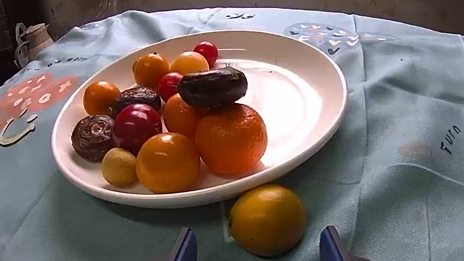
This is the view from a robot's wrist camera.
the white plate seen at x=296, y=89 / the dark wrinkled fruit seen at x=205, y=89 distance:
4.7 in
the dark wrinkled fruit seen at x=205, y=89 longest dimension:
1.7 in
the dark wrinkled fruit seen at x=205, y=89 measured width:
0.9 in
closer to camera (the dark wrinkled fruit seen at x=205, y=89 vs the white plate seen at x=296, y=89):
the dark wrinkled fruit
